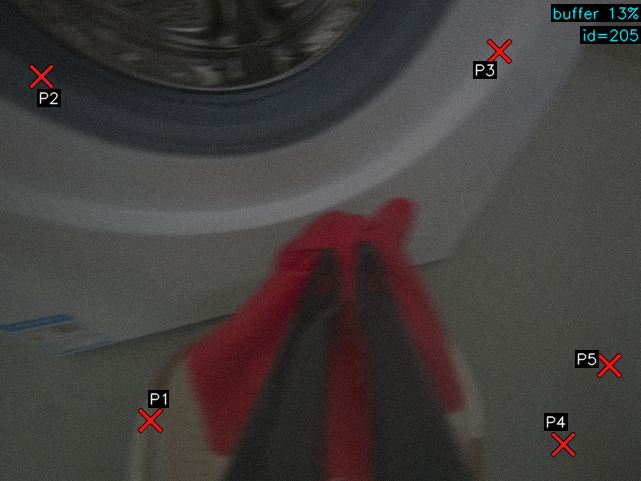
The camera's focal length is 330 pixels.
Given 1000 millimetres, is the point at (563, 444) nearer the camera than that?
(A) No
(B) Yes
B
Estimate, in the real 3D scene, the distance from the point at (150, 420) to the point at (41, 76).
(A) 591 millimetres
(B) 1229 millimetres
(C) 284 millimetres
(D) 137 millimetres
C
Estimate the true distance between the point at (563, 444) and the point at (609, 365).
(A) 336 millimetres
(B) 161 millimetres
B
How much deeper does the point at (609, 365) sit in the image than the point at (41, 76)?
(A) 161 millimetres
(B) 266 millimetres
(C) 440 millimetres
B
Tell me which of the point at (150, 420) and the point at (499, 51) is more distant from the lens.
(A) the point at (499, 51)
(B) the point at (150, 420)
B
